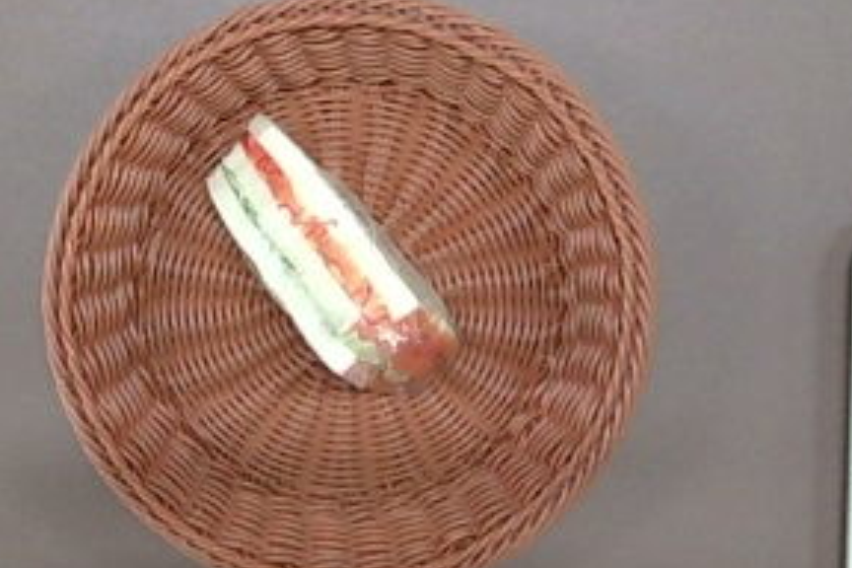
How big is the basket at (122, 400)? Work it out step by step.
Actual size ≈ 29.3 cm
Opposite edges: (133, 512), (564, 81)
Apparent size = √((564 - 133)² + (512 - 81)²) = 610 px
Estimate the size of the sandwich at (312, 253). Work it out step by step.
Actual size ≈ 13.7 cm
Opposite edges: (226, 157), (421, 375)
Apparent size = √((421 - 226)² + (375 - 157)²) = 292 px
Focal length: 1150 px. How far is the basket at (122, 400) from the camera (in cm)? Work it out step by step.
Distance from the camera = focal length · actual size / apparent size = 1150 · 29.3 / 610 = 55.2 cm
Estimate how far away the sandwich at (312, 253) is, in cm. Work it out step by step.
Distance from the camera = focal length · actual size / apparent size = 1150 · 13.7 / 292 = 54.0 cm
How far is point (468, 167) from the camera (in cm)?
58.1
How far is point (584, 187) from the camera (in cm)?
55.0
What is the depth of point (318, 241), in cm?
50.3
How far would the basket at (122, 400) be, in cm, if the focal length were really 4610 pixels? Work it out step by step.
Distance from the camera = focal length · actual size / apparent size = 4610 · 29.3 / 610 = 221.4 cm
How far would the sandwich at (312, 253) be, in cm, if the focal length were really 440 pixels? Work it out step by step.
Distance from the camera = focal length · actual size / apparent size = 440 · 13.7 / 292 = 20.6 cm
